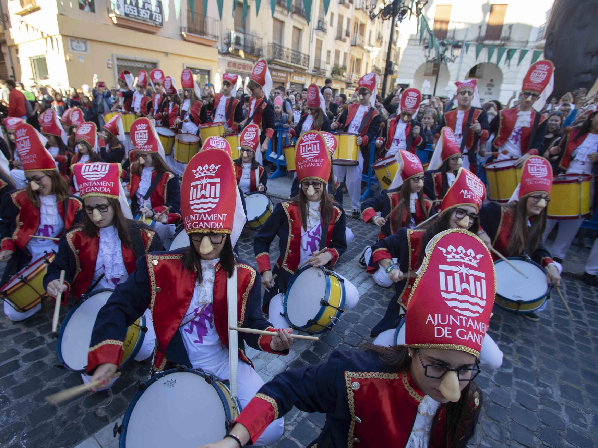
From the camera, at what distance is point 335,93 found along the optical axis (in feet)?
119

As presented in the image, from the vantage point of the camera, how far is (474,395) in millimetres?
1516

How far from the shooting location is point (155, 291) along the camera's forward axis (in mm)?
2197

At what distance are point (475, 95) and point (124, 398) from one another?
8.82 m

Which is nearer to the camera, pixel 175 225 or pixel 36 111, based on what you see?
pixel 175 225

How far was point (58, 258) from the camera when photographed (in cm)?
298

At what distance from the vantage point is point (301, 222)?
12.5ft

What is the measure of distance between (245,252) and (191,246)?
3.65 metres

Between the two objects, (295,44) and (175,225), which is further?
(295,44)

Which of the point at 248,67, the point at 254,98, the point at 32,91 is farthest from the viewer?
the point at 248,67

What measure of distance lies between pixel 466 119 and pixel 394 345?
5.83 m

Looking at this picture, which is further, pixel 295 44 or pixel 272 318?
pixel 295 44

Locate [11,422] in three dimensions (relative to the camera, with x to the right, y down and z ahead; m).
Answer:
(-2.37, 1.64, 2.53)

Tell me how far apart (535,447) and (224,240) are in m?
3.01

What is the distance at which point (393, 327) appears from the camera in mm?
3415

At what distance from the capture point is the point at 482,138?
6.99m

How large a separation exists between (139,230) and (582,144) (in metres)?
7.01

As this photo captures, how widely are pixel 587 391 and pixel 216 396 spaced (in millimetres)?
3730

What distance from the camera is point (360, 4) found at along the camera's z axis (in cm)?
4207

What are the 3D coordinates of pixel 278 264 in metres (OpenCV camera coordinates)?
(-0.25, 0.50, 3.95)

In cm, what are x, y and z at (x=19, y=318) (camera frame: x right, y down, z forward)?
(-329, 110, 360)

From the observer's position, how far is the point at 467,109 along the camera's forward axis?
701 centimetres

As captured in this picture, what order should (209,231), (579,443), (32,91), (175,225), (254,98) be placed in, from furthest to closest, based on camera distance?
(32,91) > (254,98) > (175,225) > (579,443) > (209,231)
